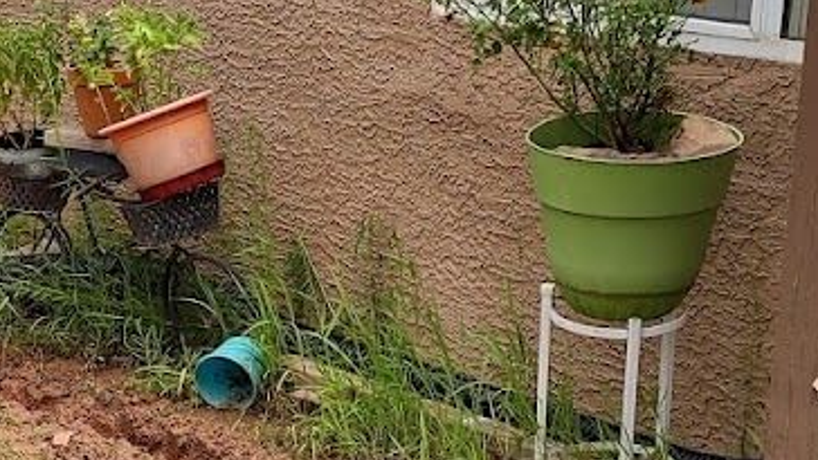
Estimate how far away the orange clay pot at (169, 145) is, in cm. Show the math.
Endpoints: (104, 142), (212, 104)
Actual size ≈ 31.2 cm
Size in the image = √((212 − 104)² + (142 − 104)²) = 114 px
Focal length ≈ 1910 px
Depth = focal length × actual size ÷ size in the image = 1910 × 31.2 ÷ 114 = 522.7 cm
